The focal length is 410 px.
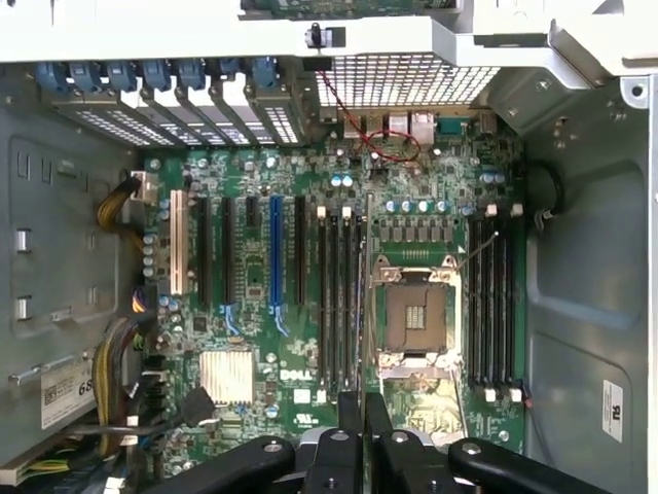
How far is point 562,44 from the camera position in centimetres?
19.6

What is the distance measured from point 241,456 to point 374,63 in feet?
0.70

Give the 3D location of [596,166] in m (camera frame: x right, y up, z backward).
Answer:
(0.160, 0.051, -0.238)

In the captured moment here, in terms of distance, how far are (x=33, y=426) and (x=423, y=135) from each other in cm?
32.2

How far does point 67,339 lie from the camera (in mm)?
263

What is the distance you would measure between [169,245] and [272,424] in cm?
17.7

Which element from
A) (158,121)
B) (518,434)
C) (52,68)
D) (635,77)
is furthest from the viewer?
(518,434)

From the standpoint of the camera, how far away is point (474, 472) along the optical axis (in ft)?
0.28

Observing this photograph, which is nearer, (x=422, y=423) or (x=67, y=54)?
(x=67, y=54)

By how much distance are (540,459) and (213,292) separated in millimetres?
295

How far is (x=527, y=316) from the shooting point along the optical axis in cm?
33.3

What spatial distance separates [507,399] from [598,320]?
127mm

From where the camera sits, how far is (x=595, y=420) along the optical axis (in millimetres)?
243

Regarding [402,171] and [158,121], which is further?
[402,171]

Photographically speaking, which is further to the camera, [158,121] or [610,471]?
[158,121]

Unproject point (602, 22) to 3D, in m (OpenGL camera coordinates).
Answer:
(0.129, 0.108, -0.188)

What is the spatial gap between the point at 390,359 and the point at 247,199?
17.9 cm

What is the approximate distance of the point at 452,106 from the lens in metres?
0.30

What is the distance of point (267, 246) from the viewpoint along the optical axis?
345mm

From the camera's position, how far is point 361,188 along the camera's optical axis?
341 mm

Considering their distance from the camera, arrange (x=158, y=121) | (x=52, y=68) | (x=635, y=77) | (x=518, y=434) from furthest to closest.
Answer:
(x=518, y=434), (x=158, y=121), (x=52, y=68), (x=635, y=77)

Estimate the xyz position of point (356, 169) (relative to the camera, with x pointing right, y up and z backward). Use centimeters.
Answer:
(2.4, 6.9, -34.1)

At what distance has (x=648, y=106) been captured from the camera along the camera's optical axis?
0.18m
